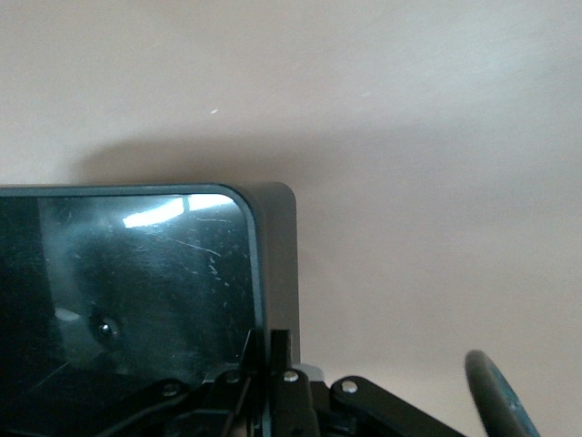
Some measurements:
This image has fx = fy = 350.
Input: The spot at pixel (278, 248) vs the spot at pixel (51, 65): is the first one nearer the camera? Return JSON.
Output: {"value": true}
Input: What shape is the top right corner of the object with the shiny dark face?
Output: Rounded
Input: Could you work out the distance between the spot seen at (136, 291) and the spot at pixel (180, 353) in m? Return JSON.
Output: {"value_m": 0.050}
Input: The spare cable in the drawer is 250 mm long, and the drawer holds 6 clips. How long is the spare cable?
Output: 250 mm
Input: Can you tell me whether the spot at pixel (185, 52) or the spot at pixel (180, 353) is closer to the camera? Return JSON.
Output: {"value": "spot at pixel (180, 353)"}
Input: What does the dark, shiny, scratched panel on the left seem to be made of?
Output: It seems to be made of glossy plastic or glass.
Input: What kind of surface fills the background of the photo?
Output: A plain, pale beige surface
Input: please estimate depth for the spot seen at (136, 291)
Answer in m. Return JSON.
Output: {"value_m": 0.221}
